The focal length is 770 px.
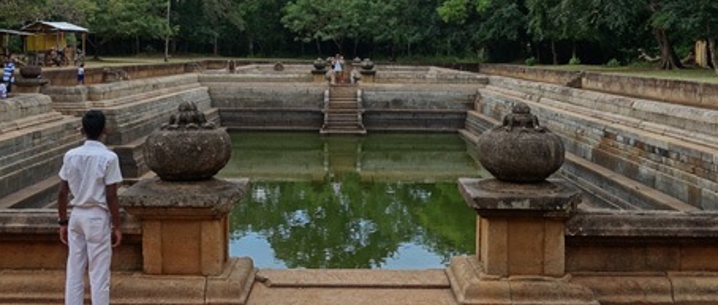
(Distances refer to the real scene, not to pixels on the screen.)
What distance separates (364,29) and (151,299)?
4761 centimetres

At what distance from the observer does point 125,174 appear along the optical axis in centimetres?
1494

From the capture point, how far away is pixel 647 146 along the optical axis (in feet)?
40.8

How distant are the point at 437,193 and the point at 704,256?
8.97 m

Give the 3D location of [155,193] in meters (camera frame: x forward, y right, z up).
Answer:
(4.72, -1.24, -0.25)

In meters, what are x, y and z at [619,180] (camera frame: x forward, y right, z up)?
(12.44, 4.16, -0.45)

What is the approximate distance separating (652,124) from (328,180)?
606 cm

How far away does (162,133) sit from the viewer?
4.86m

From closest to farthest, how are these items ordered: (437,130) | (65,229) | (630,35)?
(65,229) → (437,130) → (630,35)

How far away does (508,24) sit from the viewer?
1748 inches

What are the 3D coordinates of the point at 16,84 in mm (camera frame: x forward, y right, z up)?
(16386, -7270, 1445)

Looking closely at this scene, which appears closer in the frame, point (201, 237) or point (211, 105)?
point (201, 237)

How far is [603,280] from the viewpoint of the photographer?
497 cm

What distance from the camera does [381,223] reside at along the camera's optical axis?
1154 cm

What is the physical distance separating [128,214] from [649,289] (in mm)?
3310

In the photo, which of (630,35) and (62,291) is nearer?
(62,291)

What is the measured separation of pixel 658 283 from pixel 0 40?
33393 millimetres

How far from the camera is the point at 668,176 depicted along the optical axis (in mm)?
11568

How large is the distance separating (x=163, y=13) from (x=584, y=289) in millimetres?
48309

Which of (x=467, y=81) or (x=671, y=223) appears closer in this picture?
(x=671, y=223)

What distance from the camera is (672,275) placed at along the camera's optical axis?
4992mm

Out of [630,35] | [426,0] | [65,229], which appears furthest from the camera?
[426,0]

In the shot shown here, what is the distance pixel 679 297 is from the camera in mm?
4877
